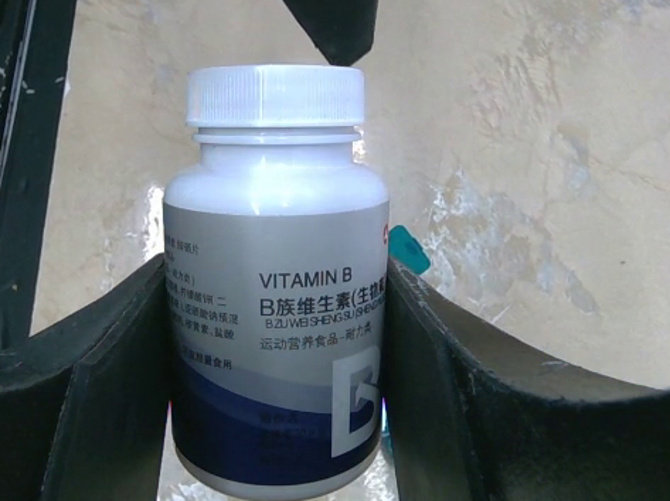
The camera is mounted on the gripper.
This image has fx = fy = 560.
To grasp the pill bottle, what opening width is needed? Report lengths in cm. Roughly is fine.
5
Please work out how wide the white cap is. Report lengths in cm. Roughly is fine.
1
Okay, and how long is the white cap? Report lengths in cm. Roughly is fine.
3
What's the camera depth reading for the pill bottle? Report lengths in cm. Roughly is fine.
10
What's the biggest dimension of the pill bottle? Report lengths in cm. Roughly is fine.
9
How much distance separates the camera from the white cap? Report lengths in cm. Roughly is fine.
10
